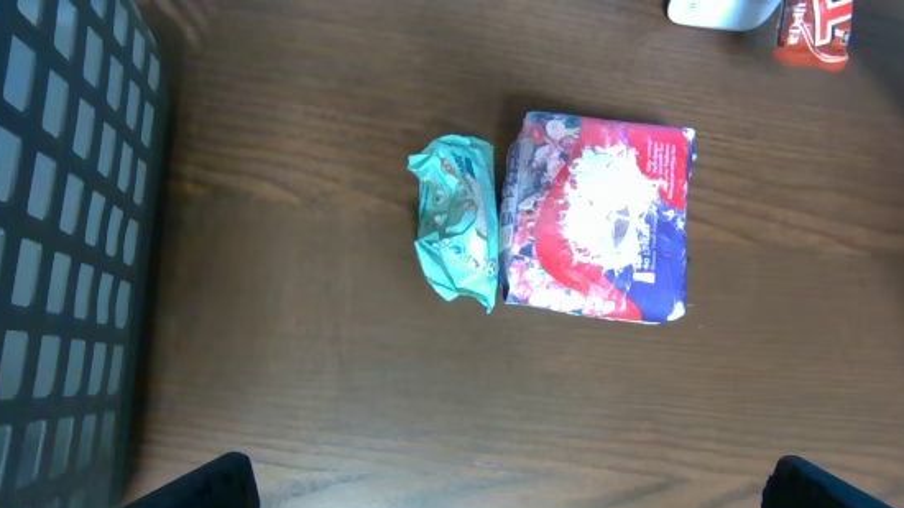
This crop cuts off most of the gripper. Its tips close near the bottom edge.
nearest fingertip candidate the green plastic packet at (457,244) vs the orange pack at (811,55): the green plastic packet
